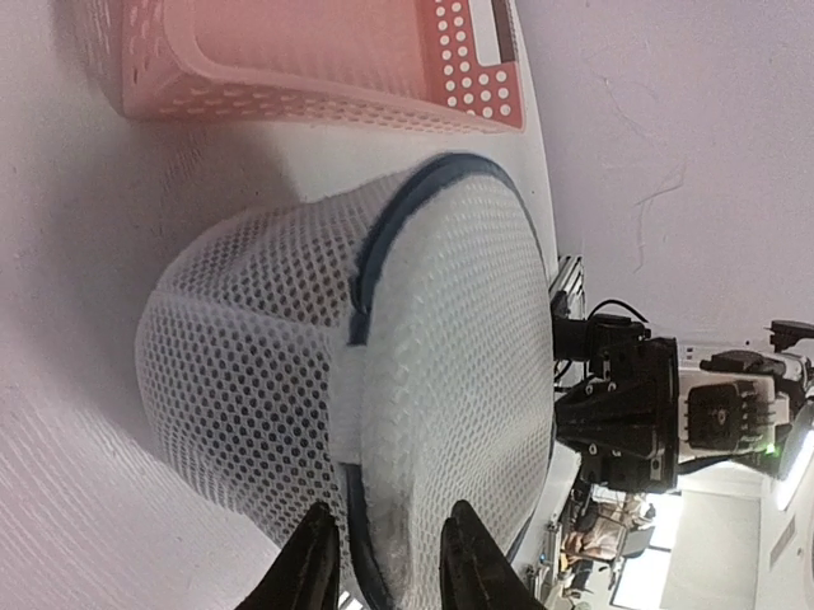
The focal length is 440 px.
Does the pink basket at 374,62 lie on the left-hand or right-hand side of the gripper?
Left

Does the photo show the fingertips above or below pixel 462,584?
Above

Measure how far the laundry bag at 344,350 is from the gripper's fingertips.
4.3 cm

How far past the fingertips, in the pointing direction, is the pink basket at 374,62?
28.0 cm

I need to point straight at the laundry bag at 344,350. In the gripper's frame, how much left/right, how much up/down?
Left: 1.0 cm / up: 3.9 cm

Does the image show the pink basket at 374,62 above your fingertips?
Yes

